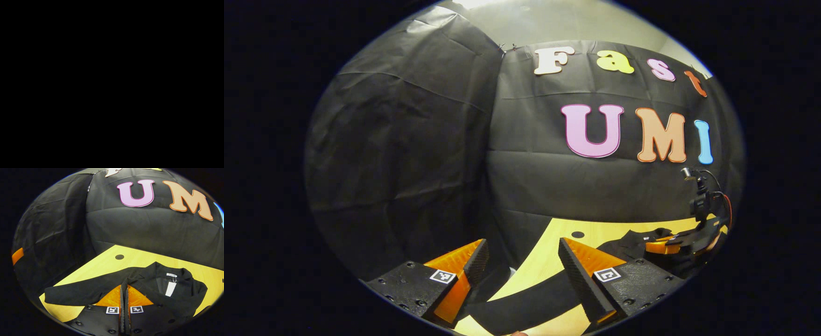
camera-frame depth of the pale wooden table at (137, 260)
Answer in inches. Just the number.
15.9
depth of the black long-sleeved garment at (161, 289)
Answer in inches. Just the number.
7.8
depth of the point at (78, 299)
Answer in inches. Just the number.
7.9
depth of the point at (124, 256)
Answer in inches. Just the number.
18.4
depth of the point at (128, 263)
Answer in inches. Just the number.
15.2
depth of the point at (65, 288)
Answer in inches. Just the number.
9.5
